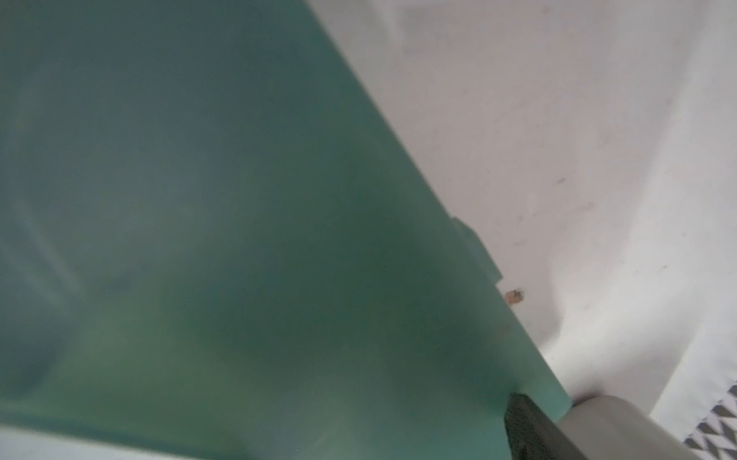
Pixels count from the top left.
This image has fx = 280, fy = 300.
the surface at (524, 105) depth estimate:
2.9 in
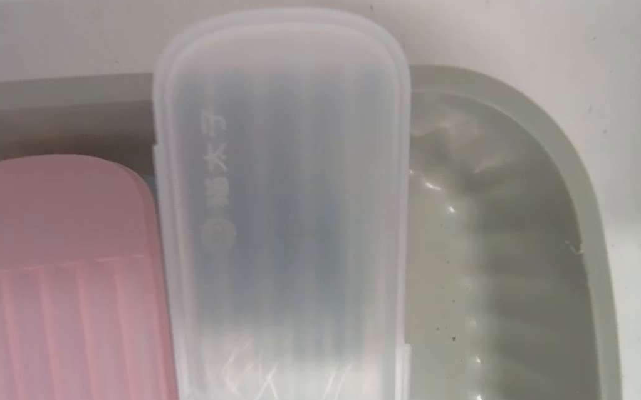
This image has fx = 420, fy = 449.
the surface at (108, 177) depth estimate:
5.8 in
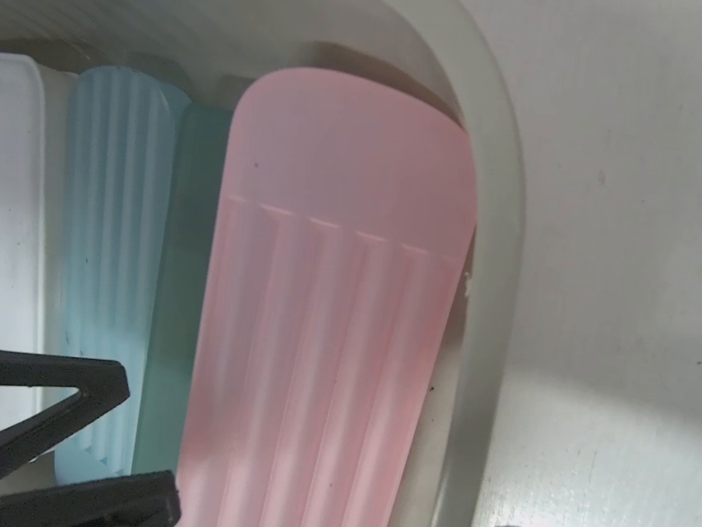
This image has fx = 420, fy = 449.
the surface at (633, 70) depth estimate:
4.8 in
